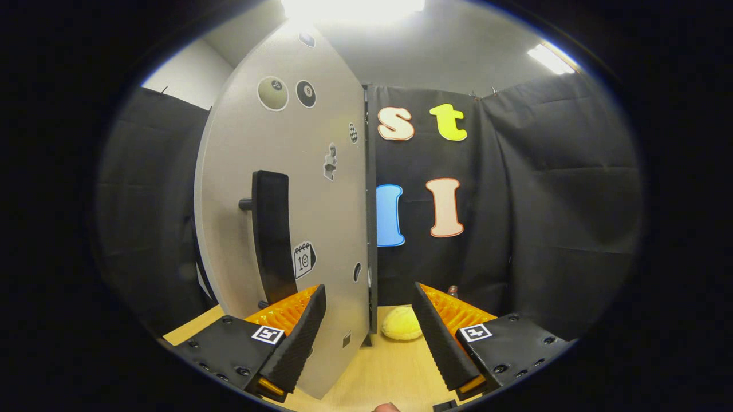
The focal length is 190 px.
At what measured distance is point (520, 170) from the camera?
27.84 inches

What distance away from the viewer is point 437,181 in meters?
0.864

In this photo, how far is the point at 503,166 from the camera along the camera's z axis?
803 mm

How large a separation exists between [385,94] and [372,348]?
1426 mm

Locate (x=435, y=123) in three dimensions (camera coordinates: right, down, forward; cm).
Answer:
(35.1, -57.3, 89.4)

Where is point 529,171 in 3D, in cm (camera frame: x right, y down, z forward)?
(76.8, -23.6, 65.3)

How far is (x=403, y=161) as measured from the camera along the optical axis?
2.864 ft

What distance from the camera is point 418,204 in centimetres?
85.9

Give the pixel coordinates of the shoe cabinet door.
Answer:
(287, 189)

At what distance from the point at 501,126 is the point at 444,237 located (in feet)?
2.691

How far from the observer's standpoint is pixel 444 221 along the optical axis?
33.48 inches

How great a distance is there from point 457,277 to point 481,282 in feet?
0.465

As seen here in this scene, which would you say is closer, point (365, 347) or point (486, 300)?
point (365, 347)

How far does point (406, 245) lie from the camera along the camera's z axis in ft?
2.801

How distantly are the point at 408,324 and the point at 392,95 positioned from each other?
4.316 ft

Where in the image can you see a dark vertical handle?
(272, 234)

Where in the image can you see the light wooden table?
(372, 372)

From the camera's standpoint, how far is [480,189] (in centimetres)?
84.0

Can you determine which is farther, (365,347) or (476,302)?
(476,302)
